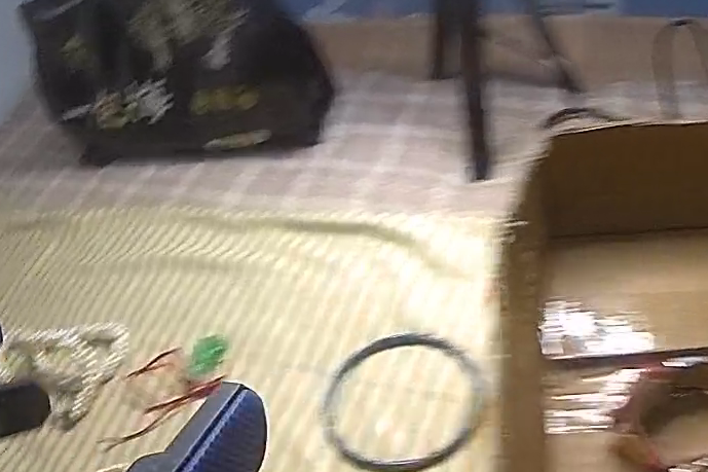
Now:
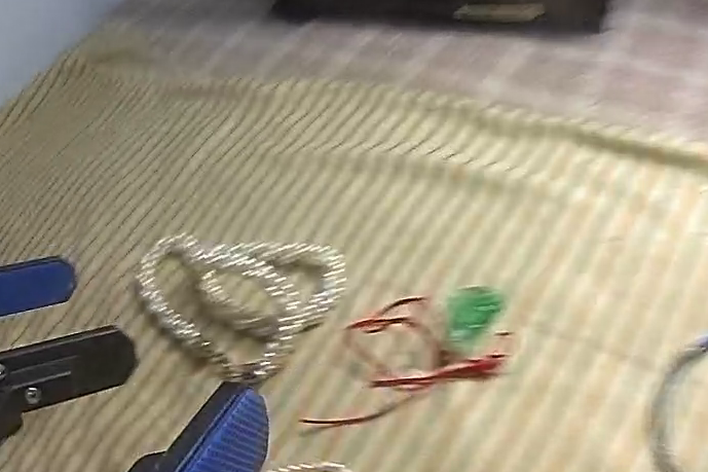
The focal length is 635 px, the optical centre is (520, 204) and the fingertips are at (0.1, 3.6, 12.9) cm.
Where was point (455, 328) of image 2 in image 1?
[196, 365]
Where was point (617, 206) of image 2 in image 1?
[306, 268]
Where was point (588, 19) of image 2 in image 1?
[305, 135]
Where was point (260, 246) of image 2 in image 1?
[74, 330]
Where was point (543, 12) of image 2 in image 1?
[269, 136]
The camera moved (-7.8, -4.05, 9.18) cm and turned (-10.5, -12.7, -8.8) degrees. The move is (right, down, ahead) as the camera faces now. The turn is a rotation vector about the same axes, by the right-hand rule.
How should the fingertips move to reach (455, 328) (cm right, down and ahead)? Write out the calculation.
Match in image 1: (196, 365)
Lens distortion: too large to triangulate
Depth by eye ≈ 22.7 cm
Right of the camera = (x - centre x) * depth / focal length = (455 - 520) * 22.7 / 635 = -2.3 cm
Down from the camera = (y - centre y) * depth / focal length = (328 - 204) * 22.7 / 635 = 4.4 cm
From the fingertips = (right, down, depth) - fingertips = (-2.3, 4.4, 22.7) - (0.1, 3.6, 12.9) = (-2.4, 0.8, 9.8) cm
If I closed now, would that point be between the fingertips? no
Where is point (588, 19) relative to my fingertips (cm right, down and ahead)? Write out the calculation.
Match in image 1: (305, 135)
Lens distortion: too large to triangulate
Depth by eye ≈ 32.8 cm
Right of the camera ≈ 3.6 cm
Down from the camera ≈ -9.9 cm
From the fingertips = (right, down, depth) - fingertips = (3.6, -9.9, 32.8) - (0.1, 3.6, 12.9) = (3.5, -13.5, 19.9) cm
If I closed now, would that point be between the fingertips? no
